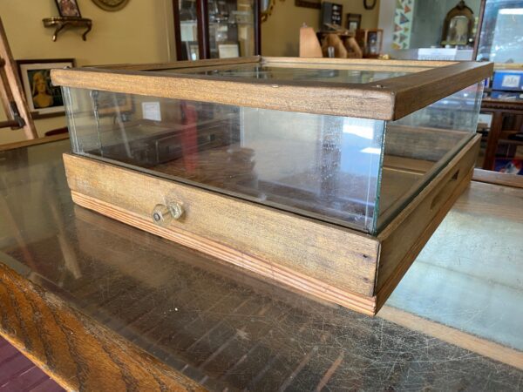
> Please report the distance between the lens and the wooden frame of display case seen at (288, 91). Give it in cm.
70.7 cm
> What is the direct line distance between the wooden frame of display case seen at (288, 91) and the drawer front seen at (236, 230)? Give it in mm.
200 mm
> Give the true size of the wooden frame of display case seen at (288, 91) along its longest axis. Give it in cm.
49.8 cm
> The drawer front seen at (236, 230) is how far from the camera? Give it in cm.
81.6 cm
